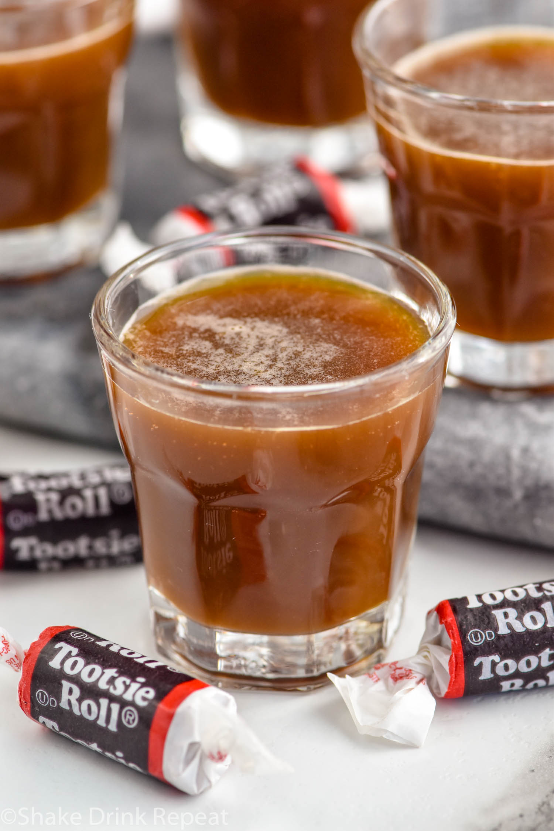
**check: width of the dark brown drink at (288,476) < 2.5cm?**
No.

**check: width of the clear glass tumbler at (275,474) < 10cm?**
Yes.

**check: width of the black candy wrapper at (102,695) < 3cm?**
Yes.

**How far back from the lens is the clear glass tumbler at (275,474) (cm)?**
24.8cm.

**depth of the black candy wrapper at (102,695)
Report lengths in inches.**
9.8in.

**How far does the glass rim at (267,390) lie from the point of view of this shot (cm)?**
24.0cm.

